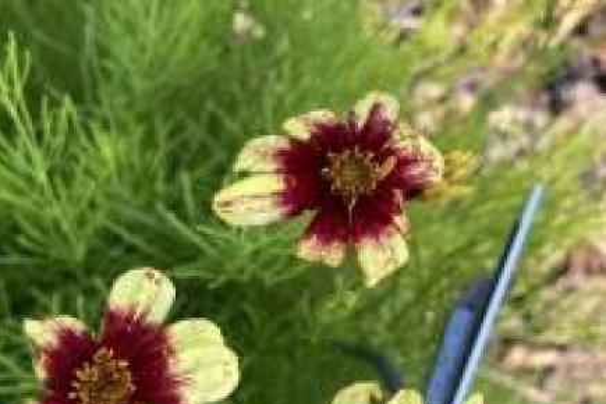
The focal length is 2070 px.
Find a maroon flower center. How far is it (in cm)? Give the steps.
Position in the image: (355, 173)
Endpoints: (325, 177), (394, 165)
Apparent size = sqrt((394 - 325)^2 + (177 - 165)^2) = 70 px
True size: about 1.2 cm
Depth = focal length * true size / apparent size = 2070 * 1.2 / 70 = 35.5 cm
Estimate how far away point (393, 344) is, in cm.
43.0
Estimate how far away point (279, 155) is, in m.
0.339
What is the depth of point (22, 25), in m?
0.438
